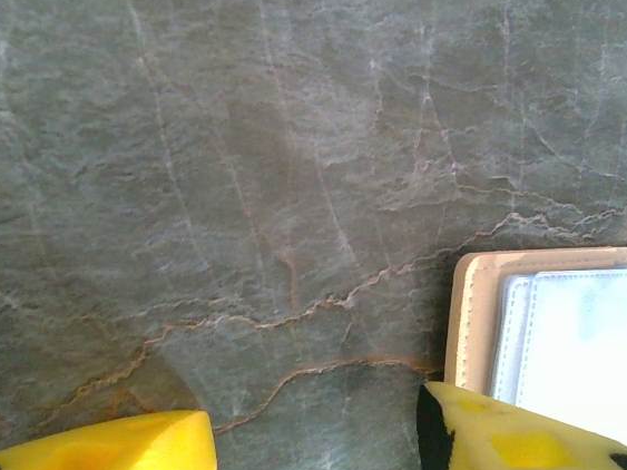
(1) Depth reading at the surface at 551,208?
Solution: Depth: 11.6 cm.
(2) Tell me how far into the scene the card holder at 467,311 sits, measured from the camera.
Solution: Approximately 9.8 cm.
(3) Check whether the distance from the camera to the surface at 202,186 is below 4 cm.
Solution: No.
